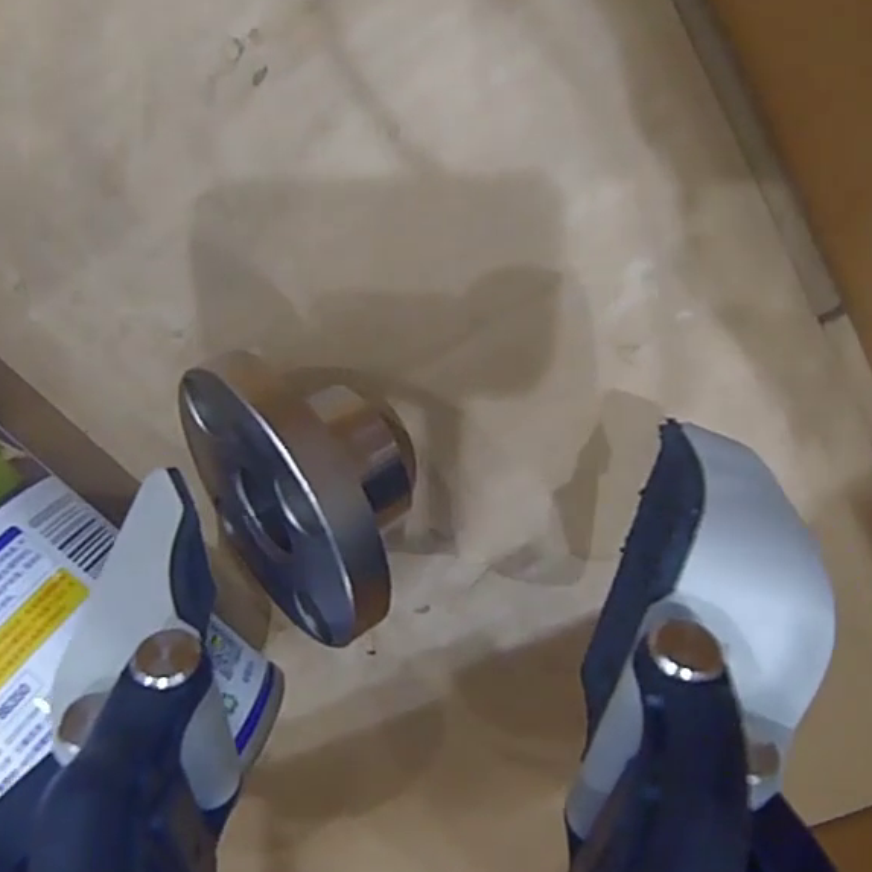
<question>What width must the gripper clear to close on the round metal flange at 306,472 (inches)? Digits only.</question>
<answer>1.5</answer>
<question>Checking: how far is the round metal flange at 306,472 from my camera right now (inches)? Digits only.</question>
<answer>4.1</answer>
